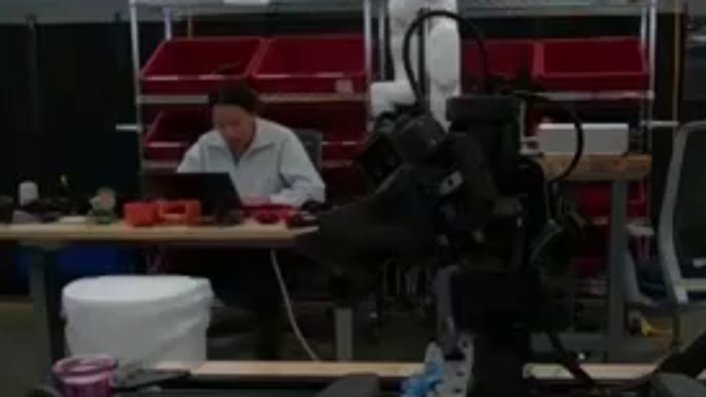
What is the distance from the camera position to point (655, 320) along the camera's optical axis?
334.2cm

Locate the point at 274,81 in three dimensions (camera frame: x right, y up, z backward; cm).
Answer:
(-33.0, 50.3, -376.7)

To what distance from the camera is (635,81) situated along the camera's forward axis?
3848 mm

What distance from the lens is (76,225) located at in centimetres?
312.6

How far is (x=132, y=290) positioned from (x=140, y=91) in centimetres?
132.9

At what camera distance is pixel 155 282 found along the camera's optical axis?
2.85 metres

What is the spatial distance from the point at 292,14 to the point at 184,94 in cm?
65.1

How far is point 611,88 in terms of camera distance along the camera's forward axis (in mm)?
3837

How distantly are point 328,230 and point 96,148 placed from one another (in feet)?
11.95

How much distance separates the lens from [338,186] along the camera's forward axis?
3549 millimetres

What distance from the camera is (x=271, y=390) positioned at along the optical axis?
2.737 ft

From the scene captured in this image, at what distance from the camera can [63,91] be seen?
4.09 meters

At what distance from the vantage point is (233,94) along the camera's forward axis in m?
3.25

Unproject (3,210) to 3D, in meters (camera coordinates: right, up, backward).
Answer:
(-1.347, -0.054, -3.430)

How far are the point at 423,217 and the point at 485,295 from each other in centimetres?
16.3

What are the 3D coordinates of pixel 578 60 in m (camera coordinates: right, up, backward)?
(1.058, 0.643, -3.877)

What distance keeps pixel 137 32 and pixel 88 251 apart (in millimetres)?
1257

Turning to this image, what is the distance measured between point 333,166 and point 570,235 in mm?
2660
